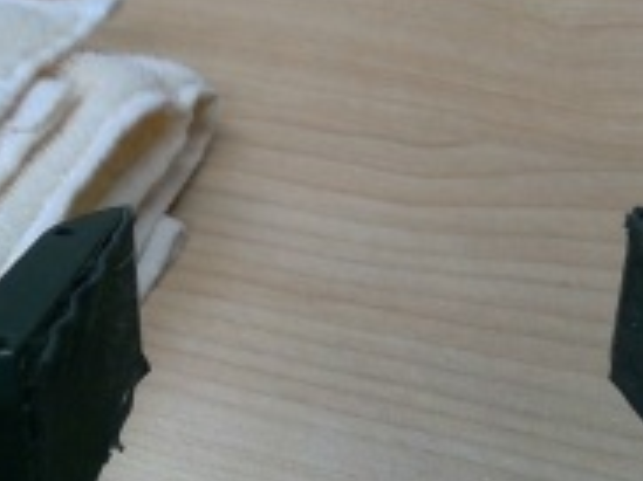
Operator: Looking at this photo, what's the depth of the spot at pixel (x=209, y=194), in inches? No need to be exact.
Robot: 7 inches
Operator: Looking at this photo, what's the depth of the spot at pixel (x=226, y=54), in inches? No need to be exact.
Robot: 9 inches
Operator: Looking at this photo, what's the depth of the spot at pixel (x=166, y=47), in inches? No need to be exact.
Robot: 9 inches
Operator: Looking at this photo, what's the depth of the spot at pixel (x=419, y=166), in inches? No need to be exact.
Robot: 7 inches
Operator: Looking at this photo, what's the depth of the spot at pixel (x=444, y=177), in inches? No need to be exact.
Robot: 7 inches
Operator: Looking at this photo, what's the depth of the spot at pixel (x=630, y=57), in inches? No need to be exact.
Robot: 8 inches
